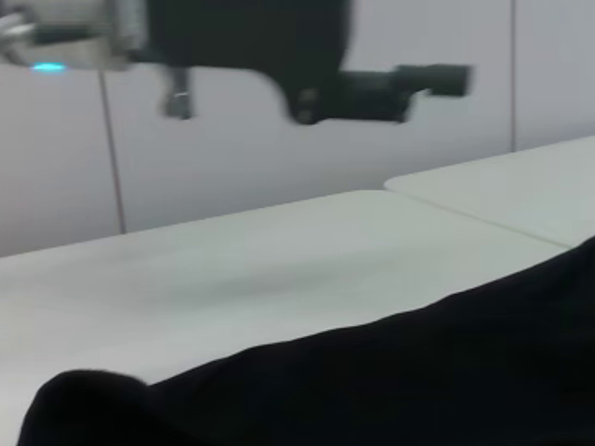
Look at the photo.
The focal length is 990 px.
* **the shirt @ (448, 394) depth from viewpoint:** 45.0 centimetres
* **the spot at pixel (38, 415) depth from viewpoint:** 45.2 centimetres
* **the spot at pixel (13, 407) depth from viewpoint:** 50.5 centimetres
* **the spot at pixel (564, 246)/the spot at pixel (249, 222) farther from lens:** the spot at pixel (249, 222)
